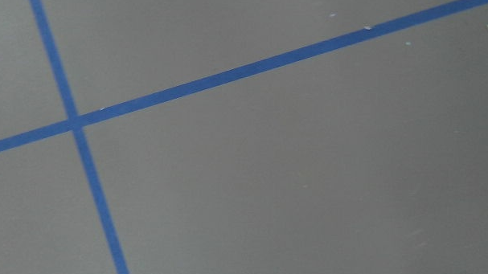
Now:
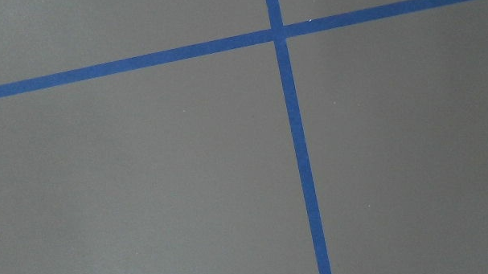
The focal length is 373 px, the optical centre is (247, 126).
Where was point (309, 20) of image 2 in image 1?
[102, 108]
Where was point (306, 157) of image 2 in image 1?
[114, 234]
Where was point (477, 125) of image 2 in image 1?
[266, 190]
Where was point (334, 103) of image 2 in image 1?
[133, 181]
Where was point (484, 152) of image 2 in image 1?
[275, 214]
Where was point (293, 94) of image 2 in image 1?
[95, 177]
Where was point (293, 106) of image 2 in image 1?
[96, 188]
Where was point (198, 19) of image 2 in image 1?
[2, 117]
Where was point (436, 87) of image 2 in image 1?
[223, 159]
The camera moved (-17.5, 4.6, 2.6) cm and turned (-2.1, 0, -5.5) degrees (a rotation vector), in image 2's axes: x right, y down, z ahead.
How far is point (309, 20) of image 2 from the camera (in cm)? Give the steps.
Match in image 1: (102, 108)
Lens distortion: small
Without the rotation = (102, 108) rotated by (2.1, 0, 5.5) degrees = (105, 80)
Disparity in x = 105 - 309 = -204 px
Pixels from centre = 105 - 247 = -142 px
Depth = (focal length * move right - pixels from centre * move ahead) / disparity = (373 * (-17.5) - (-142) * 2.6) / (-204) = (-6527.5 - (-369.2)) / (-204) = -6158.3 / (-204) = 30.2 cm
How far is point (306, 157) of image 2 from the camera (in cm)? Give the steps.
Match in image 1: (114, 234)
Lens distortion: small
Without the rotation = (114, 234) rotated by (2.1, 0, 5.5) degrees = (106, 206)
Disparity in x = 106 - 306 = -200 px
Pixels from centre = 106 - 247 = -141 px
Depth = (focal length * move right - pixels from centre * move ahead) / disparity = (373 * (-17.5) - (-141) * 2.6) / (-200) = (-6527.5 - (-366.6)) / (-200) = -6160.9 / (-200) = 30.8 cm
